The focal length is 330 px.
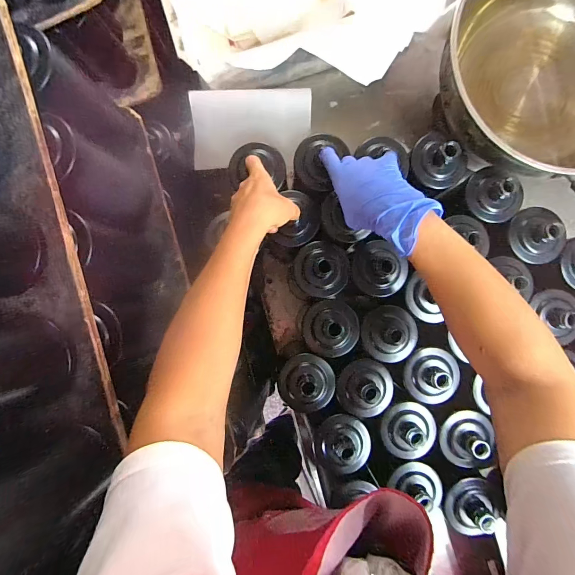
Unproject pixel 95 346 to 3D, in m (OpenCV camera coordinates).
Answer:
(-0.169, 0.052, 0.287)

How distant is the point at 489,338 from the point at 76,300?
360mm

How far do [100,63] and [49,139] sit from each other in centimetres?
45.1

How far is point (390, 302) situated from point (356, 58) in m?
0.37

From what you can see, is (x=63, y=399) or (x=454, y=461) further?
(x=454, y=461)

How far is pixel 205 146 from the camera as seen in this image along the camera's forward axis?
0.60 meters

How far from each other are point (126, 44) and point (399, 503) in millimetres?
955

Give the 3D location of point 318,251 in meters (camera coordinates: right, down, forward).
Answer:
(0.044, -0.051, 0.459)

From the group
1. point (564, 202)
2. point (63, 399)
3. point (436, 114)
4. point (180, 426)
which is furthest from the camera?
point (564, 202)

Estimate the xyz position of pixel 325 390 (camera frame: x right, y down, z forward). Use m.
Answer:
(0.051, 0.139, 0.443)

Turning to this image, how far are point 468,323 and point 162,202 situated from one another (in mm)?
437

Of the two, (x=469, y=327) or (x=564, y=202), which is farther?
(x=564, y=202)

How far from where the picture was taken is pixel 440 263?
0.968 feet

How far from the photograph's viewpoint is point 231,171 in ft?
1.49

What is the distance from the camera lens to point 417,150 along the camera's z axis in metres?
0.45

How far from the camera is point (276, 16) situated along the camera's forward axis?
21.26 inches

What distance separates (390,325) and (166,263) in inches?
13.47

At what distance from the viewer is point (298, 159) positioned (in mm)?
452

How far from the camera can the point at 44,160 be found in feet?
0.96

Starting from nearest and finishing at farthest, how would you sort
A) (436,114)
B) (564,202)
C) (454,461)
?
(454,461) → (436,114) → (564,202)

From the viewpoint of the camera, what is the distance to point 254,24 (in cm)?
54.7

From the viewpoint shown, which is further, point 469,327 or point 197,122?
point 197,122

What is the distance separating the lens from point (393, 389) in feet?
1.48
